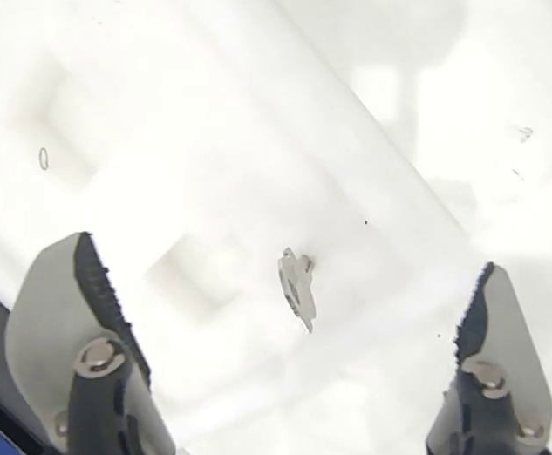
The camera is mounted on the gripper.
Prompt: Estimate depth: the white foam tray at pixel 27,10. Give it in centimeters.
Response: roughly 17.5cm

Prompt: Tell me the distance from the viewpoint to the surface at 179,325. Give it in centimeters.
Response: roughly 21.6cm

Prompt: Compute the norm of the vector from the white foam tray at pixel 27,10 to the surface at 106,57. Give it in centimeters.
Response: roughly 3.9cm

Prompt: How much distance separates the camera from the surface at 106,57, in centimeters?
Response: roughly 17.3cm

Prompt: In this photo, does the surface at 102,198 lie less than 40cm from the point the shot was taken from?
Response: yes

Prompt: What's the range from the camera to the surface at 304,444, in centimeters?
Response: roughly 26.6cm

